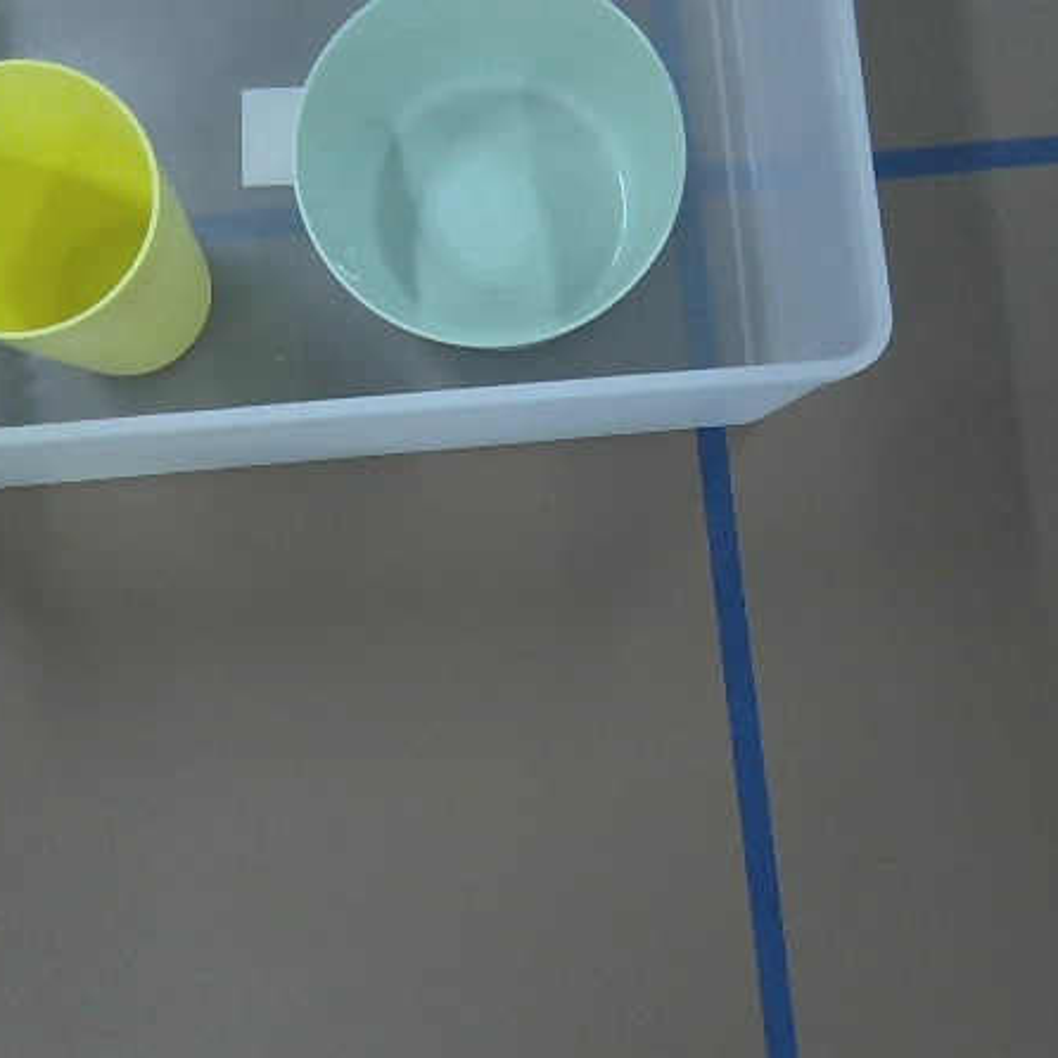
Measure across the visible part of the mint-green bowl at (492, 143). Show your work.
True span ≈ 12.0 cm
Edge pixels: (297, 174), (684, 174)
Span in pixels = 684 − 297 = 387 px
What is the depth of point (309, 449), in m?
0.338
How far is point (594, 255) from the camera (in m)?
0.377
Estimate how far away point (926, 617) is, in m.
0.373
